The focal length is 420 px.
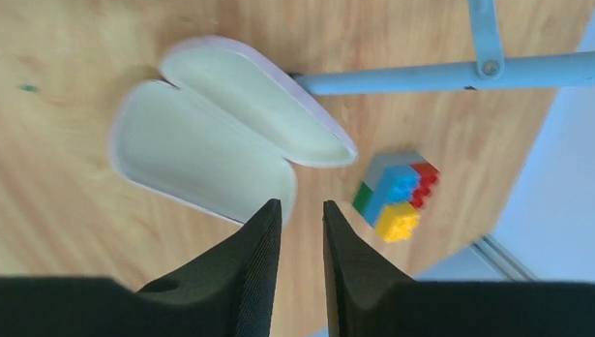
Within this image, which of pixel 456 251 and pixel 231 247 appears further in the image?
pixel 456 251

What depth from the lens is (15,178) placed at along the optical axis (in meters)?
0.24

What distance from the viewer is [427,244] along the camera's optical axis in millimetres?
613

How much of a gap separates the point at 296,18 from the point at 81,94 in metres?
0.14

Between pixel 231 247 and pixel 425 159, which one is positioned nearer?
pixel 231 247

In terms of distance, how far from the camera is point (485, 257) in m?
0.74

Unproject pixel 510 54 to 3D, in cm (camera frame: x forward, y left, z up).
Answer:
(41.9, -22.3, 11.9)

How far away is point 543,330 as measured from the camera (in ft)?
0.10

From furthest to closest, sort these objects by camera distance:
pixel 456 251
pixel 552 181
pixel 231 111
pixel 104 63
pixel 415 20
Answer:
pixel 456 251 → pixel 552 181 → pixel 415 20 → pixel 231 111 → pixel 104 63

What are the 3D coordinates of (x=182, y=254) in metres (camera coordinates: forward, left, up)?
(0.355, 0.095, -0.071)

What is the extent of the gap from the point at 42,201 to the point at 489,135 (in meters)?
0.47

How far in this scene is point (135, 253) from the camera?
1.073 feet

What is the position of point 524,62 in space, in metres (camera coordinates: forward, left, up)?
(0.167, -0.095, 0.044)

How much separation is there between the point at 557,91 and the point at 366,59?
14.34 inches

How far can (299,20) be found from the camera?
0.27m

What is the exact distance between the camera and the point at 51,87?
22.3 centimetres

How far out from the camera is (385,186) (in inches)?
15.55

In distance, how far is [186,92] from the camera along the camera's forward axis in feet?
0.83

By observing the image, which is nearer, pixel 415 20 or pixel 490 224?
pixel 415 20

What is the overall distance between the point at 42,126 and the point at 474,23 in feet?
0.75

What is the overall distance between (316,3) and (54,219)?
219 millimetres

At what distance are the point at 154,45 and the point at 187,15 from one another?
2.5 cm

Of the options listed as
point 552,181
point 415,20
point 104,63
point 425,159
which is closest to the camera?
point 104,63
